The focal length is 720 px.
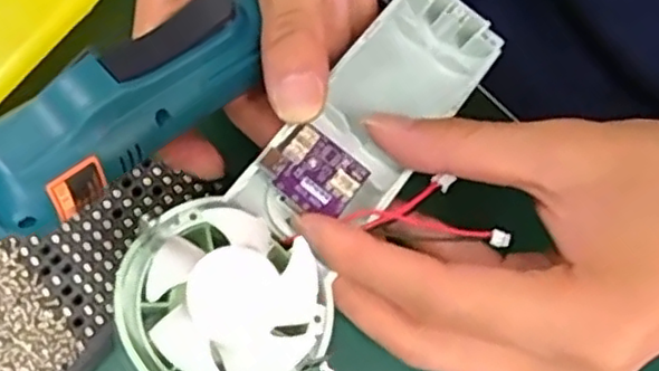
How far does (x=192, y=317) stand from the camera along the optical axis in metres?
0.192

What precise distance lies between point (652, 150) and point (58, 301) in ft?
0.709

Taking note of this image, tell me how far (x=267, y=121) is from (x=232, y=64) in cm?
3.4

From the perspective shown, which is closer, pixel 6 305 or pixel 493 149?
pixel 493 149

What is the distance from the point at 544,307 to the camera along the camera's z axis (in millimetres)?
196

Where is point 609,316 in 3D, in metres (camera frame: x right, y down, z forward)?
(0.071, 0.034, 0.194)

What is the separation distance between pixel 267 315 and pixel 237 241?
0.022 meters

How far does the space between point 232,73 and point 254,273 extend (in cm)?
7.4

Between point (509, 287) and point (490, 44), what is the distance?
0.355ft

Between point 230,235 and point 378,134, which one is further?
point 378,134

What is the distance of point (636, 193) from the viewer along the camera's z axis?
21.4 centimetres

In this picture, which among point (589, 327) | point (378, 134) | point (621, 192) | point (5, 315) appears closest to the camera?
point (589, 327)

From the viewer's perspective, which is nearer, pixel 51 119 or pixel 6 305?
pixel 51 119

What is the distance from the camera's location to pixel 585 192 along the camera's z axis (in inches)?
8.49

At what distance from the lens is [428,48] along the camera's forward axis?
0.903 ft

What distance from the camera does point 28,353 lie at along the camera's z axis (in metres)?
0.265

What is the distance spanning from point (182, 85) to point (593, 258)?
0.431 feet

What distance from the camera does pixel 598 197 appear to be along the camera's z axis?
8.44 inches

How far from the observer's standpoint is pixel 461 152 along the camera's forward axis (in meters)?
0.229

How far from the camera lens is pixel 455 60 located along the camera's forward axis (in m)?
0.271

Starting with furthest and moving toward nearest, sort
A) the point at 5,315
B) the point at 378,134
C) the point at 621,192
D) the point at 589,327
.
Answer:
the point at 5,315
the point at 378,134
the point at 621,192
the point at 589,327

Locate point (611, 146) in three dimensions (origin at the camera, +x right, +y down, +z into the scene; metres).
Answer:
(0.083, -0.012, 0.222)

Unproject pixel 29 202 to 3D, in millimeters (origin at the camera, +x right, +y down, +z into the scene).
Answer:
(-87, 5, 202)
